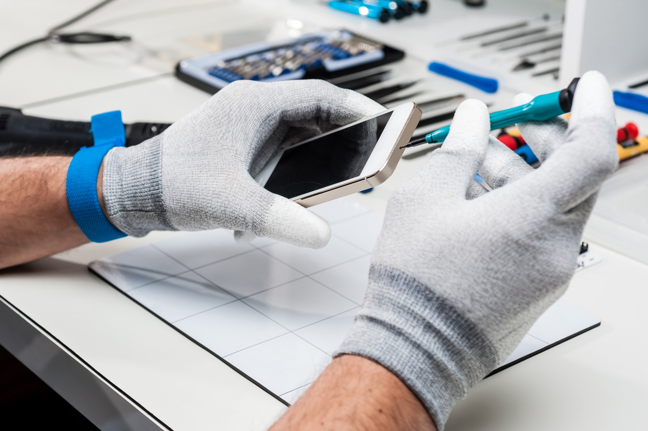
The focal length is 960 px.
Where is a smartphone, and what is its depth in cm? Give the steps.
Location: (341, 158)
Edge pixels: (267, 189), (418, 123)
Size in pixels = √((418 - 267)² + (189 - 123)²) = 165 px
Physical size ≈ 9.9 cm
Depth = focal length × physical size / size in pixels = 960 × 9.9 / 165 = 57.6 cm
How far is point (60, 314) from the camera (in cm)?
57.1
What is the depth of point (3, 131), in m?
0.735
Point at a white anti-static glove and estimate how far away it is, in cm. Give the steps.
Location: (482, 245)
Edge pixels: (394, 372), (601, 74)
Size in pixels = √((601 - 394)² + (372 - 74)²) = 363 px
Physical size ≈ 17.9 cm
Depth = focal length × physical size / size in pixels = 960 × 17.9 / 363 = 47.3 cm
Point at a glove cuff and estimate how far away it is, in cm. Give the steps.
Location: (420, 340)
Edge pixels: (368, 292), (469, 387)
Size in pixels = √((469 - 368)² + (387 - 292)²) = 139 px
Physical size ≈ 6.9 cm
Depth = focal length × physical size / size in pixels = 960 × 6.9 / 139 = 47.7 cm
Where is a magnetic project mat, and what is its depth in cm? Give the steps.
Location: (280, 295)
Edge pixels: (89, 264), (599, 323)
Size in pixels = √((599 - 89)² + (323 - 264)²) = 513 px
Physical size ≈ 31.6 cm
Depth = focal length × physical size / size in pixels = 960 × 31.6 / 513 = 59.1 cm
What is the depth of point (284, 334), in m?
0.554
